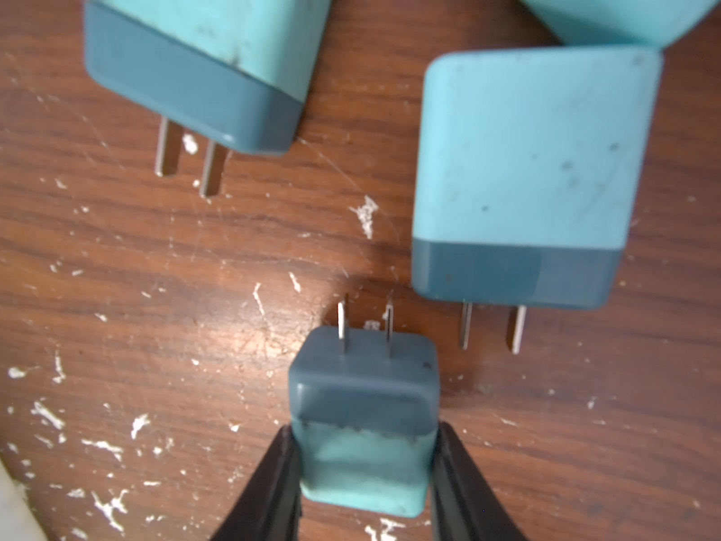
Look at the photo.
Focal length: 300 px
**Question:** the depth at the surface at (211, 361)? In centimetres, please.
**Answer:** 11.6

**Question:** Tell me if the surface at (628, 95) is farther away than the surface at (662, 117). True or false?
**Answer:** False

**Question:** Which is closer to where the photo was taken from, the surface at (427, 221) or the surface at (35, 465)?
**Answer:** surface at (427, 221)

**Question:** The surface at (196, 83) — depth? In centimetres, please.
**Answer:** 6.0

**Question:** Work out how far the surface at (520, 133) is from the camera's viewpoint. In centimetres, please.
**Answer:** 5.8

